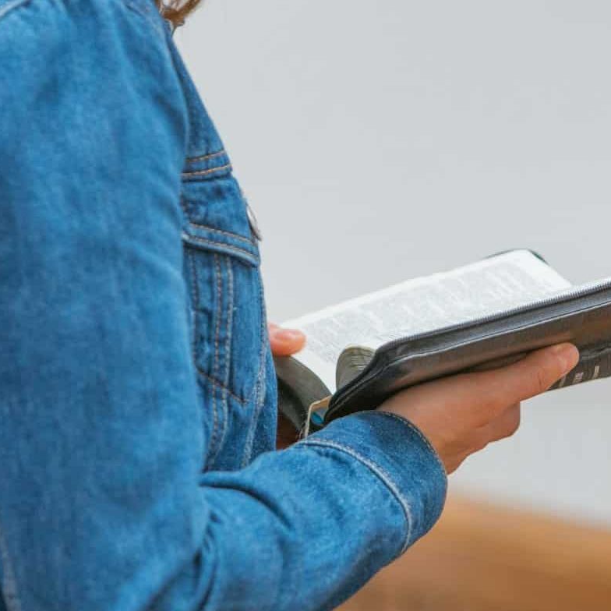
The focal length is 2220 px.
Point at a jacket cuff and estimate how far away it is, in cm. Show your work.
Pixel: (393, 463)
Opposite edges: (345, 416), (440, 514)
Size in pixels = √((440 − 345)² + (514 − 416)²) = 136 px
Physical size ≈ 7.1 cm
Distance = focal length × physical size ÷ size in pixels = 2220 × 7.1 ÷ 136 = 115.9 cm
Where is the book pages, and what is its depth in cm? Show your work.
Pixel: (425, 305)
Opposite edges: (297, 355), (552, 268)
Size in pixels = √((552 − 297)² + (355 − 268)²) = 269 px
Physical size ≈ 17.1 cm
Distance = focal length × physical size ÷ size in pixels = 2220 × 17.1 ÷ 269 = 141.1 cm
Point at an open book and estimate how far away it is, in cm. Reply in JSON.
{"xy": [471, 330], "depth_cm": 116.6}
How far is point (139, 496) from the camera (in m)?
0.994
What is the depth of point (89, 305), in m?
0.975
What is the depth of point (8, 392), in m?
0.977
